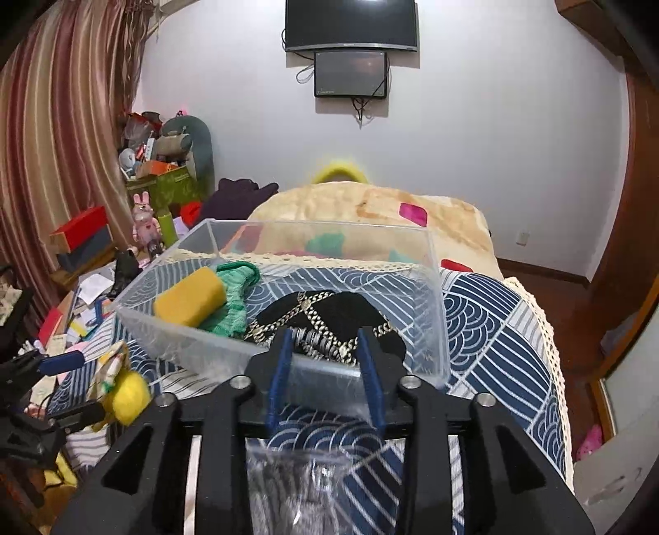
Estimate the camera's range to pixel <418, 301>.
[1] 44.9cm
[2] 144.6cm
[3] 25.0cm
[4] 80.6cm
3
Is pixel <106, 250> at a shallower depth than pixel <255, 449>?
[1] Yes
[2] No
2
For my depth test, please say which of pixel <275, 451> and pixel <476, 141> is the farther object.
[1] pixel <476, 141>
[2] pixel <275, 451>
1
How much further from the lens than pixel <286, 248> is pixel <211, 119>?
[1] 110.2cm
[2] 32.5cm
[3] 17.7cm
[4] 59.9cm
1
how far between pixel <476, 141> and pixel <211, 119>
[1] 243.2cm
[2] 117.1cm
[3] 168.8cm
3
